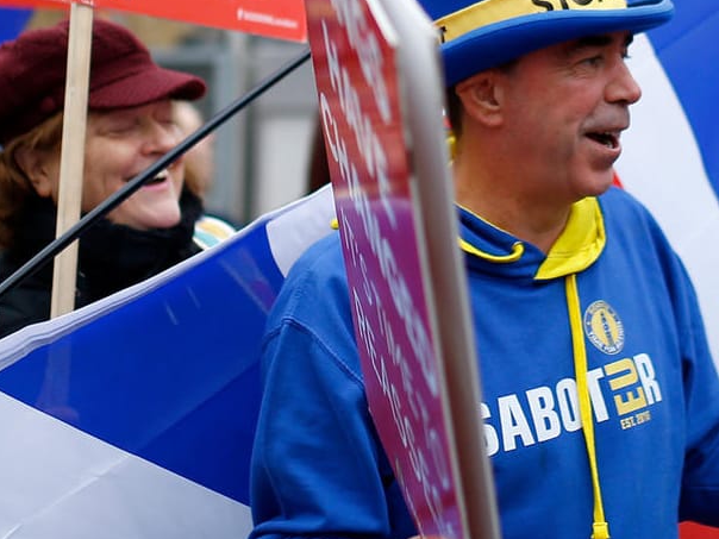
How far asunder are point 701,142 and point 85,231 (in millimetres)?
1137

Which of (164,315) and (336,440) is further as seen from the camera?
(164,315)

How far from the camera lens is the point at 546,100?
1955 millimetres

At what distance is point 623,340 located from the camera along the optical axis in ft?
6.53

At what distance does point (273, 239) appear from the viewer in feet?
8.09

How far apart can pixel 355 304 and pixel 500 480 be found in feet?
0.93

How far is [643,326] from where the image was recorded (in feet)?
6.65

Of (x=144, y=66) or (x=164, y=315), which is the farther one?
(x=144, y=66)

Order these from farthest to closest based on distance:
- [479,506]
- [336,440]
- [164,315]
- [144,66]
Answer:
[144,66] → [164,315] → [336,440] → [479,506]

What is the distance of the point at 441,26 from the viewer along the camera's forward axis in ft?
6.63

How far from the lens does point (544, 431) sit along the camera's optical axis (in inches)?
73.7

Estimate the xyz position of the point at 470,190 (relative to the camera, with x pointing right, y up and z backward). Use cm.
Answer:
(14, 10, -201)

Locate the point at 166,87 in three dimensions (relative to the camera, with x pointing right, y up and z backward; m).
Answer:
(-0.34, 0.32, -2.77)

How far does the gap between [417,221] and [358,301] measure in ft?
1.74

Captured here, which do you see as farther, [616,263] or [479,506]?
[616,263]

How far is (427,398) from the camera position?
1361 mm

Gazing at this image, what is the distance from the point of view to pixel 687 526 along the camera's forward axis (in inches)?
104

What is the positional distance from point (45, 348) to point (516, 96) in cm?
82

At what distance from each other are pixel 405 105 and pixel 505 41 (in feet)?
2.55

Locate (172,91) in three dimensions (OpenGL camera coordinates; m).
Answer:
(-0.33, 0.32, -2.79)

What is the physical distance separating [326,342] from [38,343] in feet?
2.03

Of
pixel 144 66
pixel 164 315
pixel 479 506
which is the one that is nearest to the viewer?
pixel 479 506

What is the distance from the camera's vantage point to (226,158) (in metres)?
9.71
